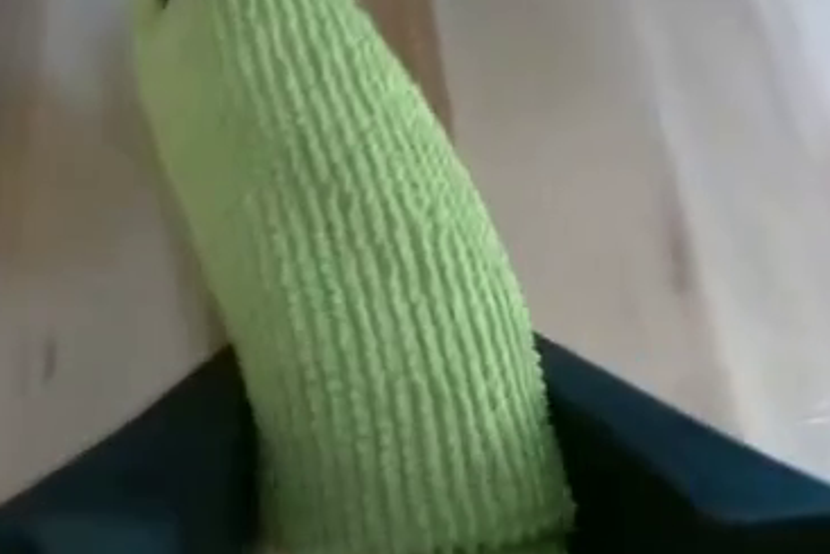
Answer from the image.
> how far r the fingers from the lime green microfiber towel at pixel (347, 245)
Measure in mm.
36 mm
